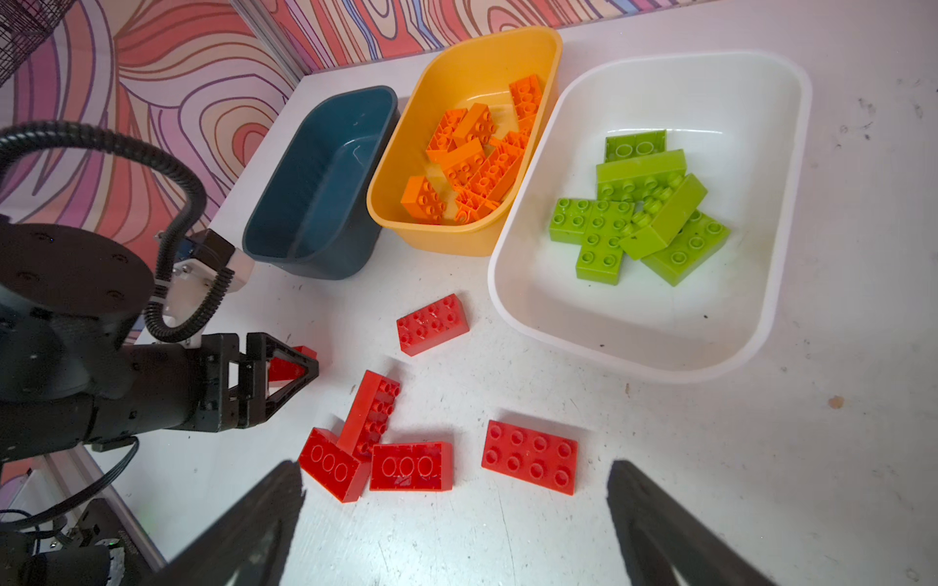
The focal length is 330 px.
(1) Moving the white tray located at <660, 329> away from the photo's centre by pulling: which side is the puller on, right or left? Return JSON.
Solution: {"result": "right"}
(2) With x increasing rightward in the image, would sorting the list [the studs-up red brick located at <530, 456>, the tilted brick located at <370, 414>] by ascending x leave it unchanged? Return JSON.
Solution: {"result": "no"}
